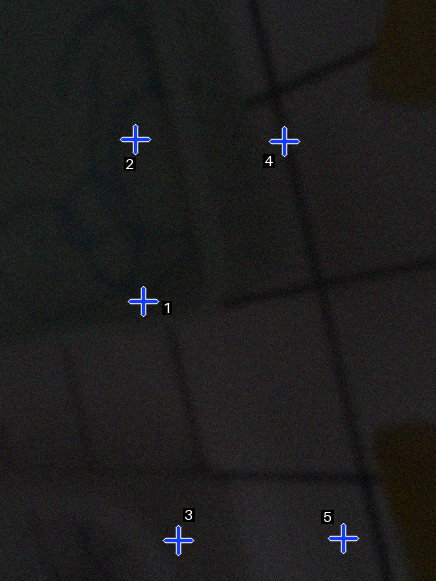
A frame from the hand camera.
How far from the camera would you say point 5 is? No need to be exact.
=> about 10 inches
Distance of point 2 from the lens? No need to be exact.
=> about 12 inches
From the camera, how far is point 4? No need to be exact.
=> about 10 inches
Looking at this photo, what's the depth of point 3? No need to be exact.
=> about 9 inches
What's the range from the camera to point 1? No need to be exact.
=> about 12 inches
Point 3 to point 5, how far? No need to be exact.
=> about 4 inches
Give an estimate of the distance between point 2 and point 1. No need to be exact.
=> about 4 inches
